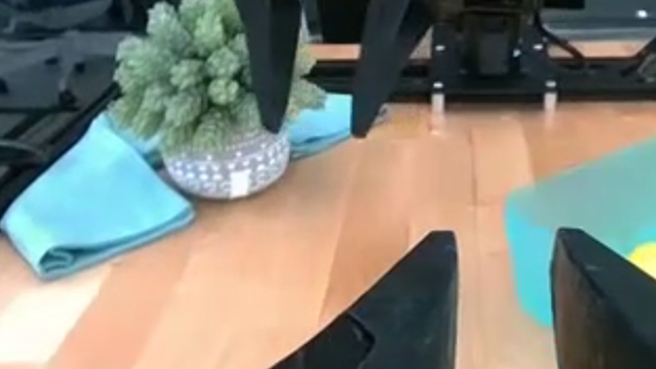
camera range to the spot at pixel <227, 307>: 0.421 m.
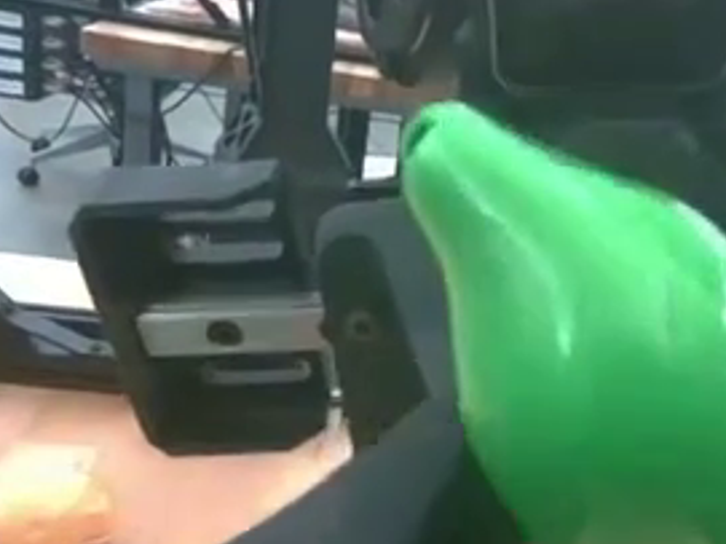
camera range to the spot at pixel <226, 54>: 1.678 m.
